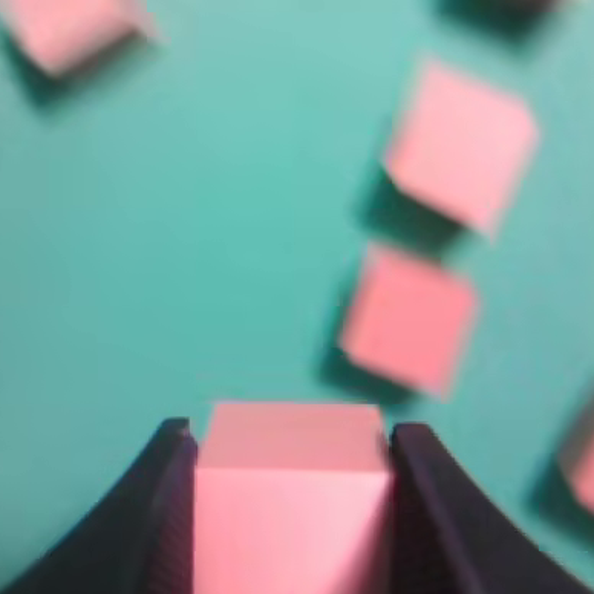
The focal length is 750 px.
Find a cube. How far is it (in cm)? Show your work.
Position in the image: (291, 476)
Endpoints: (194, 524), (388, 528)
Size in pixels = √((388 - 194)² + (528 - 524)²) = 194 px
Real size ≈ 2.8 cm
Distance from the camera = focal length × real size / size in pixels = 750 × 2.8 / 194 = 10.8 cm
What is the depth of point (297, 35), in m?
0.232
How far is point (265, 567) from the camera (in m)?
0.112
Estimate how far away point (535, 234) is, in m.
0.226
